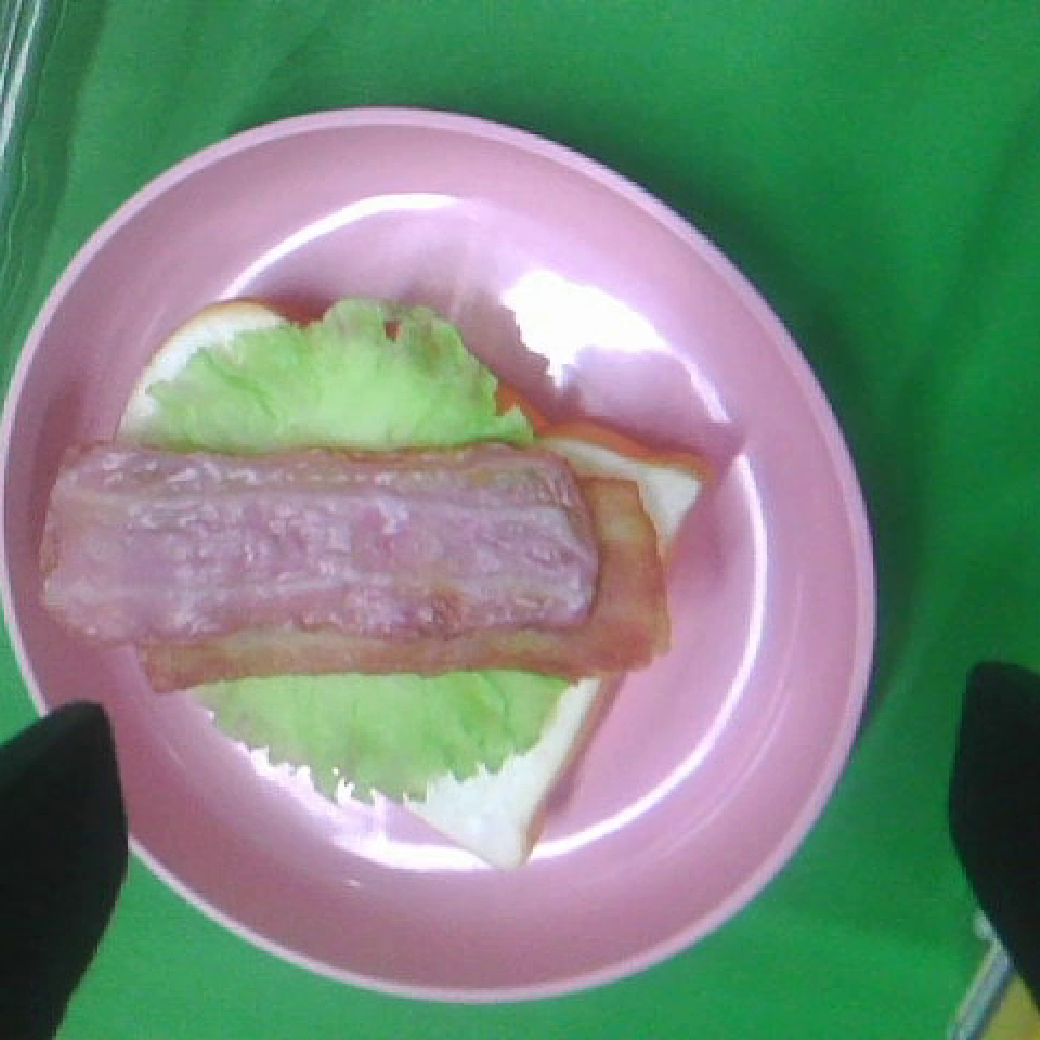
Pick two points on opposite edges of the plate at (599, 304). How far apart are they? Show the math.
True size ≈ 20.5 cm
Edge pixels: (175, 168), (697, 940)
Apparent size = √((697 - 175)² + (940 - 168)²) = 932 px
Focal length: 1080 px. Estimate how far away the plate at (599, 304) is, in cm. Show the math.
Depth = focal length · true size / apparent size = 1080 · 20.5 / 932 = 23.8 cm
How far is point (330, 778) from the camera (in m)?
0.261
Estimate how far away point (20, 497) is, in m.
0.268
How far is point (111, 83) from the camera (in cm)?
27.1
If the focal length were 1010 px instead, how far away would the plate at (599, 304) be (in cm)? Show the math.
Depth = focal length · true size / apparent size = 1010 · 20.5 / 932 = 22.2 cm
